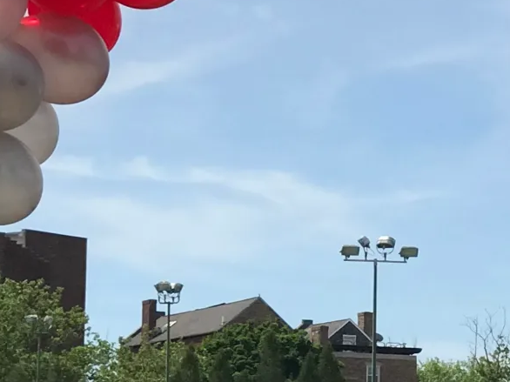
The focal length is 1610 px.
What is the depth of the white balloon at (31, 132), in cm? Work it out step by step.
Edges: (17, 139), (52, 105)
True span: about 18.1 cm
Span in the image = sqrt((52 - 17)^2 + (139 - 105)^2) = 49 px
Depth = focal length * true span / span in the image = 1610 * 18.1 / 49 = 594.7 cm
